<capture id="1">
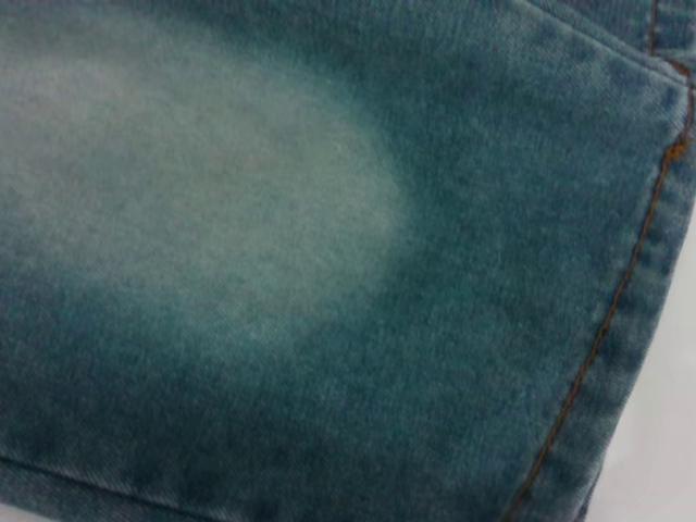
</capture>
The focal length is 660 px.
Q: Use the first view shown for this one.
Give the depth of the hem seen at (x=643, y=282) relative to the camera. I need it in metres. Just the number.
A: 0.192
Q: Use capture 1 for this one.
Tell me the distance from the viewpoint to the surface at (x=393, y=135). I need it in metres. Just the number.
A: 0.197
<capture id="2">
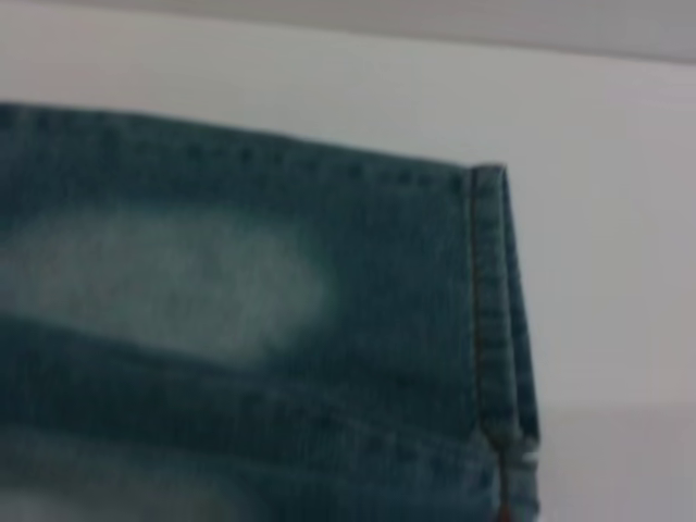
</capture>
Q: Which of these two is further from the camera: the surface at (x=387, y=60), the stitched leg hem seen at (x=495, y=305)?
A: surface at (x=387, y=60)
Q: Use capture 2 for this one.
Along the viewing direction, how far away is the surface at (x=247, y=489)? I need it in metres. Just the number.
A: 0.242
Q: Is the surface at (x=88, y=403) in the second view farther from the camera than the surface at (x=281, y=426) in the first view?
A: Yes
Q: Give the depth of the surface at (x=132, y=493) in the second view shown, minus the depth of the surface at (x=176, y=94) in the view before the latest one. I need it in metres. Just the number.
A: 0.047
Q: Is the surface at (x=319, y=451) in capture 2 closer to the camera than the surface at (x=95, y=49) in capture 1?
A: No
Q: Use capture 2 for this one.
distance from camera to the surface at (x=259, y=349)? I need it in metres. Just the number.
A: 0.284
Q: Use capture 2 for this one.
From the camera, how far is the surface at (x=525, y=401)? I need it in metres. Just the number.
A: 0.272
